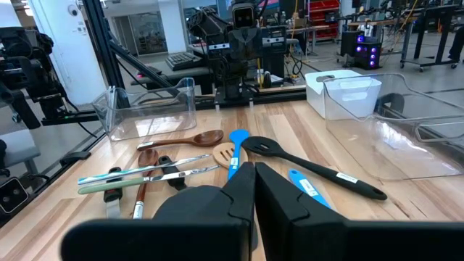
Which half of the photo would a careless crop have to discard to lose the small white label located at 341,175, right or left? -> right
Does nudging the small white label located at 341,175 on its right side, as the camera sees it, move it farther or closer, relative to the blue spoon located at 239,135? -> closer
